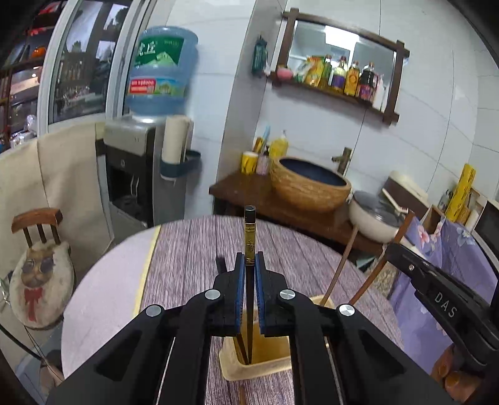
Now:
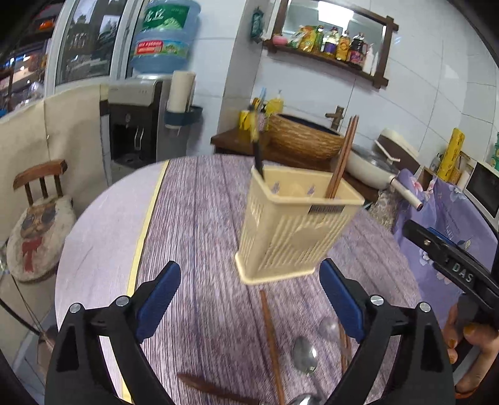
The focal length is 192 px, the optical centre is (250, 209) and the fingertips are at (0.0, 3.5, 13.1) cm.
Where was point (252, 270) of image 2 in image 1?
[233, 367]
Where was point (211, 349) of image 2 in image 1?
out of view
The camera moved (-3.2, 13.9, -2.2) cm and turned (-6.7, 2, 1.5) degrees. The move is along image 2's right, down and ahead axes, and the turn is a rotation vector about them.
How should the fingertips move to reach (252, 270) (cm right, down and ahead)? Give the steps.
In image 1: (233, 367)
Lens distortion: too large to triangulate
Depth by eye ≈ 24.9 cm
Right of the camera ≈ 0.3 cm
Down from the camera ≈ 8.3 cm
From the fingertips = (right, down, depth) − fingertips = (0.3, 8.3, 24.9) − (0.0, 3.5, 13.1) = (0.3, 4.8, 11.8) cm
Would closing now pinch that exact spot? no
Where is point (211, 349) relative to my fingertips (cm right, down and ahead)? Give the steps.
In image 1: out of view, so can't triangulate
Depth by eye ≈ 17.8 cm
Right of the camera ≈ -4.5 cm
Down from the camera ≈ 16.6 cm
From the fingertips = (right, down, depth) − fingertips = (-4.5, 16.6, 17.8) − (0.0, 3.5, 13.1) = (-4.5, 13.1, 4.7) cm
Would closing now pinch that exact spot? no
